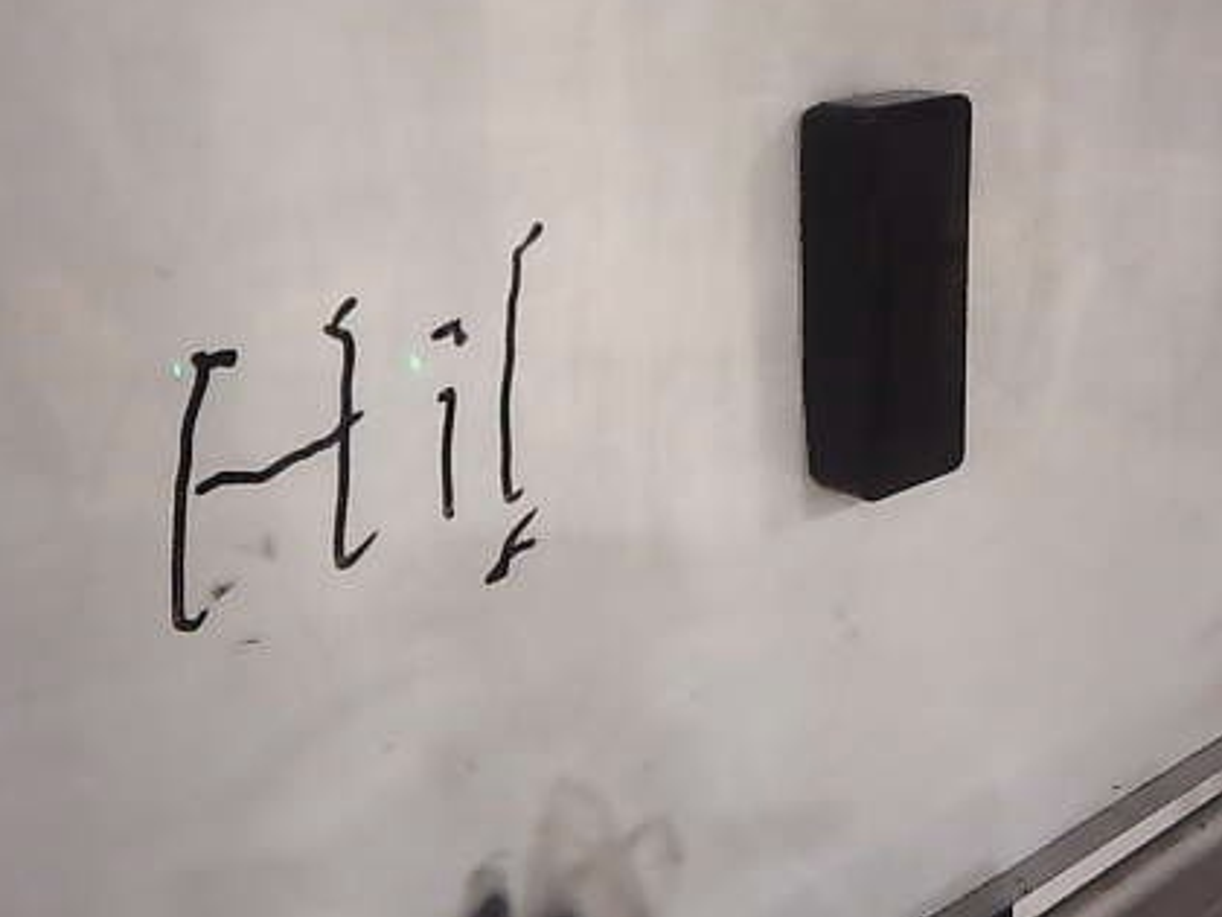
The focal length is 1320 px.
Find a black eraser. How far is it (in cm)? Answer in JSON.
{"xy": [883, 289], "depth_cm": 40.4}
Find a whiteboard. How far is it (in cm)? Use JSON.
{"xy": [42, 56], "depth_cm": 26.8}
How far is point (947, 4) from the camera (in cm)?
42.9
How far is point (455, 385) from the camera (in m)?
0.345
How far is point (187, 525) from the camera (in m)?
0.308
